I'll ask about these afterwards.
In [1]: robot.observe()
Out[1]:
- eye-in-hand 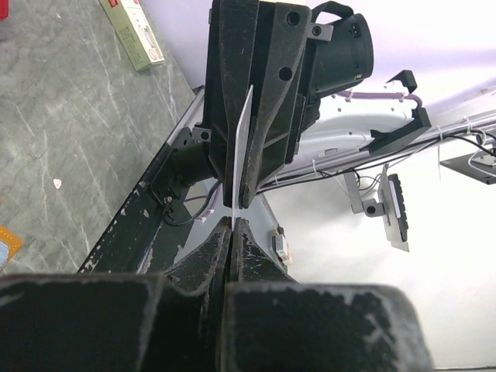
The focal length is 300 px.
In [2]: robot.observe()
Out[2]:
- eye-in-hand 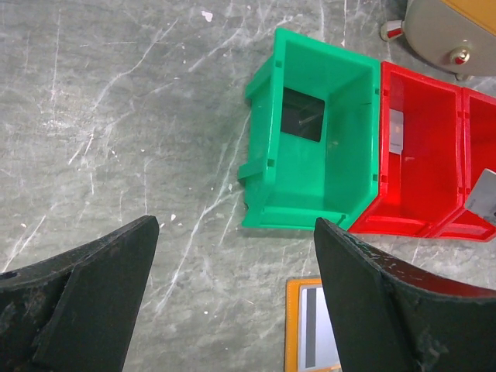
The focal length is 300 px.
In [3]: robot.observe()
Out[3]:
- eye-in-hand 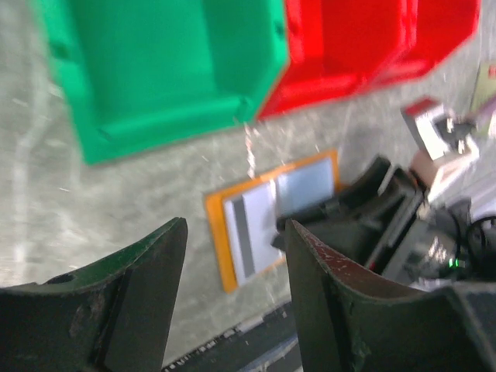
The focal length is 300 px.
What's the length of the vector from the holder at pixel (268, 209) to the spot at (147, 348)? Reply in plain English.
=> The distance of the holder at pixel (268, 209) from the spot at (147, 348) is about 0.207 meters.
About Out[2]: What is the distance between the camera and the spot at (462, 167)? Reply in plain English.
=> By my estimate, the spot at (462, 167) is 0.338 meters from the camera.
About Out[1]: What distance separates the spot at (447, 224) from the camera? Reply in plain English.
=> The spot at (447, 224) lies at roughly 0.893 meters from the camera.
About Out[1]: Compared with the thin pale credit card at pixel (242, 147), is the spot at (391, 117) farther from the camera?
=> yep
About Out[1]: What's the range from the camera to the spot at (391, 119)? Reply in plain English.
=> The spot at (391, 119) has a depth from the camera of 0.421 meters.
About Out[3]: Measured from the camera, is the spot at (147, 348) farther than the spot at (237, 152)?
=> nope
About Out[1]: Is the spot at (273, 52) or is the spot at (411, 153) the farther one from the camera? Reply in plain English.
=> Between the spot at (273, 52) and the spot at (411, 153), the greater distance from the camera belongs to the spot at (411, 153).
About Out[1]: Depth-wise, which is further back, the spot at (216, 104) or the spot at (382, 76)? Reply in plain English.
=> Between the spot at (382, 76) and the spot at (216, 104), the one that lies farther from the camera is the spot at (382, 76).
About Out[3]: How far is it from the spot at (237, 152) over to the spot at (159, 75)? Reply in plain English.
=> The distance of the spot at (237, 152) from the spot at (159, 75) is about 0.090 meters.
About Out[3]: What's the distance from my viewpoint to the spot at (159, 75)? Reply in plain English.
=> The distance from the camera to the spot at (159, 75) comes out to 0.214 meters.
